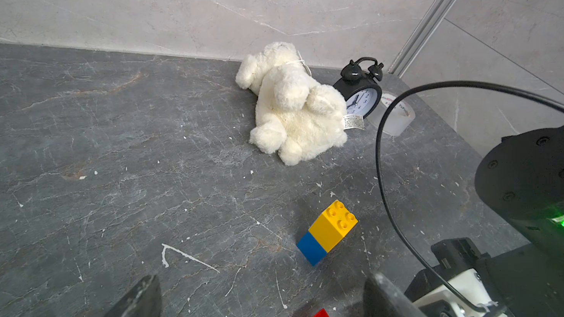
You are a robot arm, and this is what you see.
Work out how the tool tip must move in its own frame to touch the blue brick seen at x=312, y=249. 6 cm right / 16 cm down / 16 cm forward
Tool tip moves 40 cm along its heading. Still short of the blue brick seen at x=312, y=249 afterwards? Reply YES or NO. NO
